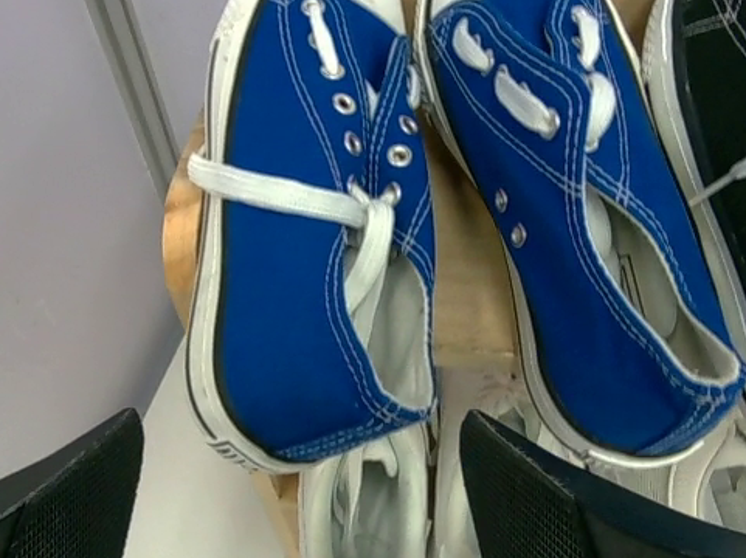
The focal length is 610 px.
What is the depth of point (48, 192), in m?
0.54
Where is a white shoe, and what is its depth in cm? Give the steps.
Position in the image: (363, 499)
Endpoints: (301, 539), (425, 539)
Size in pixels = 425 − 301 = 124 px
True size ≈ 6.9 cm
Distance = focal length × true size / size in pixels = 610 × 6.9 / 124 = 33.9 cm
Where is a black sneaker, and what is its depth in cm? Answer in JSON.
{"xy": [728, 34], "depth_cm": 24.3}
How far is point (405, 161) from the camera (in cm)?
22.7
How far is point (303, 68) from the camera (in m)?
0.23
